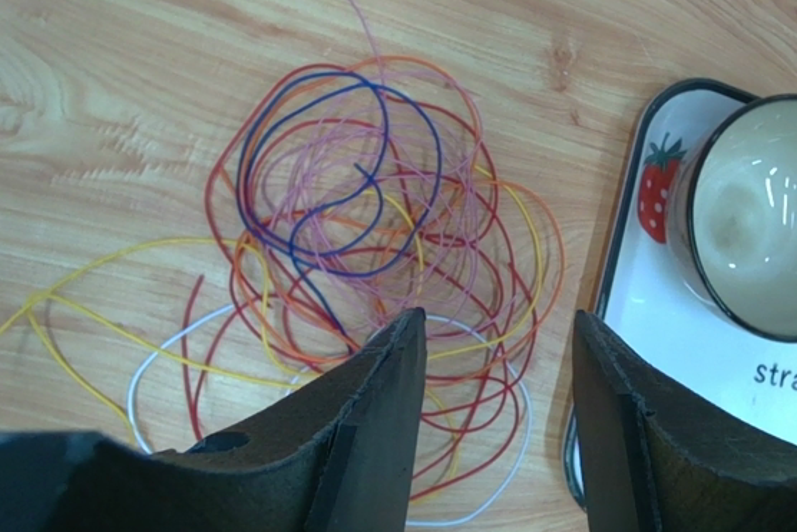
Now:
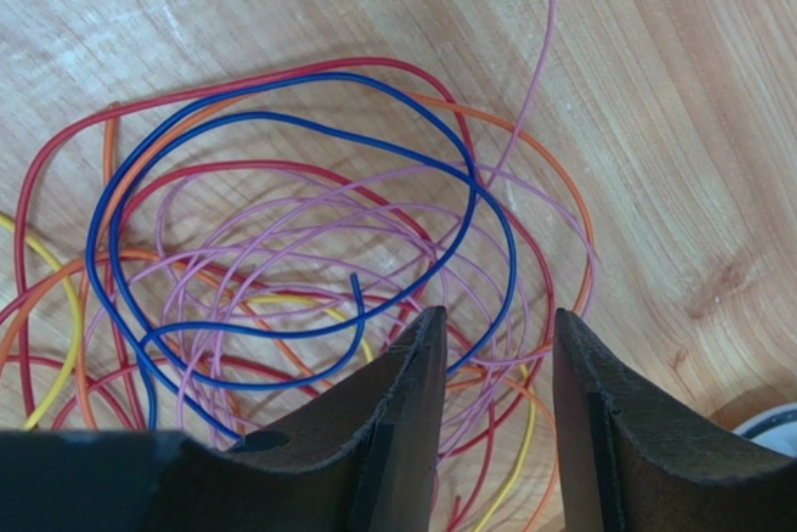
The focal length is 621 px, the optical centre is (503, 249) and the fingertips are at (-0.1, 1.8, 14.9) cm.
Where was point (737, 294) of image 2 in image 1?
[575, 62]
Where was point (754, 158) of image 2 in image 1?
out of view
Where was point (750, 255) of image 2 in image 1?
[562, 39]
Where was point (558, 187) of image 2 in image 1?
[427, 74]
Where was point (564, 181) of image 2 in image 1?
[428, 67]
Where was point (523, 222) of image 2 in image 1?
[423, 101]
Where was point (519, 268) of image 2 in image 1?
[438, 122]
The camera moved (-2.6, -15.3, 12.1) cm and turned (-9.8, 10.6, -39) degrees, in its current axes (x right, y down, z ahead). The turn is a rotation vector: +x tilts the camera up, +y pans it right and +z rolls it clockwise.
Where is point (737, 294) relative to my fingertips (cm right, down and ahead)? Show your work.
Match in image 1: (575, 62)
Lens distortion: small
Without the rotation = (575, 62) rotated by (9.8, -10.6, 39) degrees = (610, 7)
Shift in y = 7 - 294 = -287 px
Pixels from centre = 7 - 249 = -242 px
Depth = (focal length * move down - pixels from centre * move ahead) / shift = (621 * (-15.3) - (-242) * 12.1) / (-287) = (-9501.3 - (-2928.2)) / (-287) = -6573.1 / (-287) = 22.9 cm
Right of the camera = (x - centre x) * depth / focal length = (737 - 503) * 22.9 / 621 = 8.6 cm
Down from the camera = (y - centre y) * depth / focal length = (294 - 249) * 22.9 / 621 = 1.7 cm
From the fingertips = (right, down, depth) - fingertips = (8.6, 1.7, 22.9) - (-0.1, 1.8, 14.9) = (8.7, -0.1, 8.0) cm
Between the fingers? no
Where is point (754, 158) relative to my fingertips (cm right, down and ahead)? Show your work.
Match in image 1: out of view, so can't triangulate
Depth ~ 20.7 cm
Right of the camera = (x - centre x) * depth / focal length = (754 - 503) * 20.7 / 621 = 8.4 cm
Down from the camera = (y - centre y) * depth / focal length = (158 - 249) * 20.7 / 621 = -3.0 cm
From the fingertips = (right, down, depth) - fingertips = (8.4, -3.0, 20.7) - (-0.1, 1.8, 14.9) = (8.5, -4.8, 5.8) cm
Between the fingers? no
